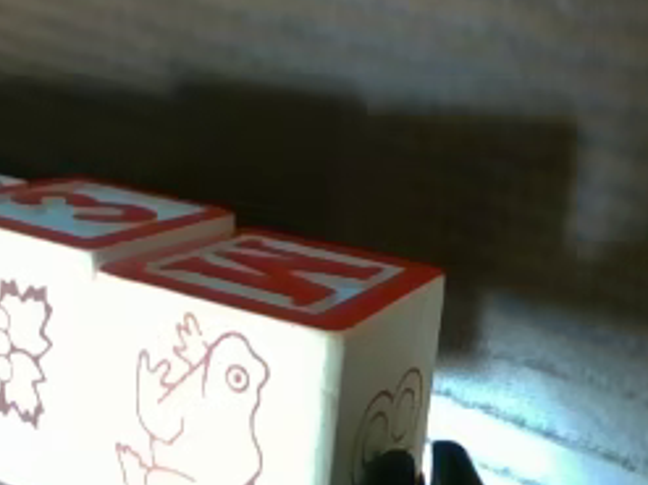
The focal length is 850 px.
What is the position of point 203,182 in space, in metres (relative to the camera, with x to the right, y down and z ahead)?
(-0.018, -0.009, 0.133)

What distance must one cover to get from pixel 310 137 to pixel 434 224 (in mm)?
22

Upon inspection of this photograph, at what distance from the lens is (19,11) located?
0.455ft

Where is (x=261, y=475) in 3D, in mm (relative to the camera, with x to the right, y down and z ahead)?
(-6, 22, 84)

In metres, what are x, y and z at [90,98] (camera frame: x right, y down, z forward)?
(-0.036, -0.023, 0.137)

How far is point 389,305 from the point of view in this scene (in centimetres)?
8.9

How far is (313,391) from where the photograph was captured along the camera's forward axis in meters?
0.080

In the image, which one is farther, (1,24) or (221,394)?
(1,24)

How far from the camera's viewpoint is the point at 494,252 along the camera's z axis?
117 mm

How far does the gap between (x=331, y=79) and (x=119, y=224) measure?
0.121 ft

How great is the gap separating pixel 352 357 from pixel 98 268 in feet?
0.097

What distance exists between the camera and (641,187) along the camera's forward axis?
0.108 metres

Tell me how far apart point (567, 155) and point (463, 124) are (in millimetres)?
15

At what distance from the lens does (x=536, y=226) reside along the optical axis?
0.114 m

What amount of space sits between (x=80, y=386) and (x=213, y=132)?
0.050 metres

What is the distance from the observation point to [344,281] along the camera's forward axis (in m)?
0.095

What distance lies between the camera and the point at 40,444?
0.321ft

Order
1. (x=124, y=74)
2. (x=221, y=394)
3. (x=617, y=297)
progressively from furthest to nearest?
(x=124, y=74) > (x=617, y=297) > (x=221, y=394)

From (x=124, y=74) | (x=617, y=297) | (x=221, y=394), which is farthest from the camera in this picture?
(x=124, y=74)

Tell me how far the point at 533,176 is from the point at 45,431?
0.068m

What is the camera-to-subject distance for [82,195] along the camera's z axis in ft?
0.382

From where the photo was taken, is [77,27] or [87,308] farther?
[77,27]

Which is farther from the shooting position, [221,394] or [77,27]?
[77,27]
